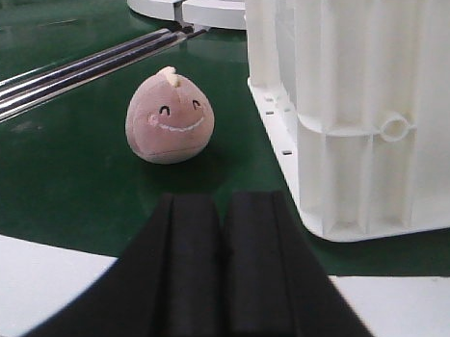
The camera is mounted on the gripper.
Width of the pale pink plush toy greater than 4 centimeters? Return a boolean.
True
